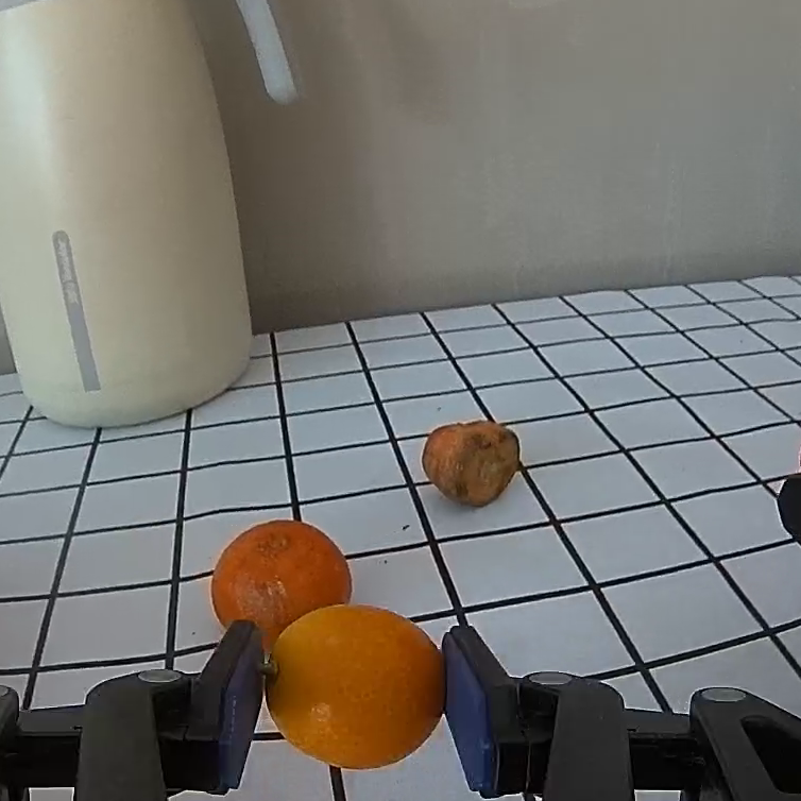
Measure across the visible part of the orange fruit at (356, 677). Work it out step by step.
Physical size ≈ 3.0 cm
Edge pixels: (348, 768), (364, 605)
Size in pixels = √((364 − 348)² + (768 − 605)²) = 164 px
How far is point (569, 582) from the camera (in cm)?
26.0
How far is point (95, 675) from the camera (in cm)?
23.9
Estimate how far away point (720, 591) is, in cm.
24.6
